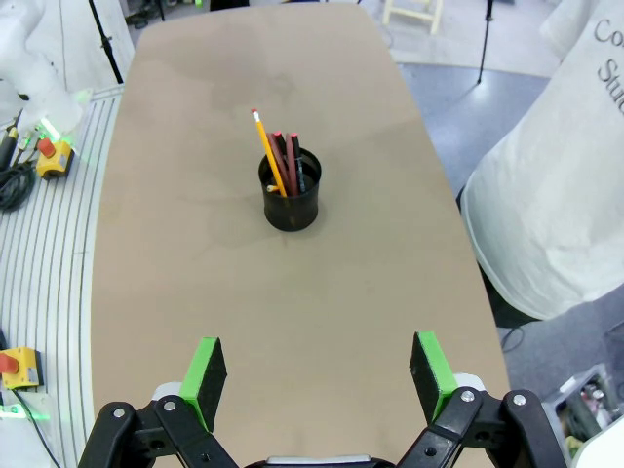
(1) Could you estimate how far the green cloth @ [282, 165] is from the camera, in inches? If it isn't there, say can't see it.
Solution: can't see it
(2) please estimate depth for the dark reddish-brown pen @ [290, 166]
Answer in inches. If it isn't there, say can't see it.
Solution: 18.4 in
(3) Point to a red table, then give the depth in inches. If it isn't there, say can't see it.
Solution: can't see it
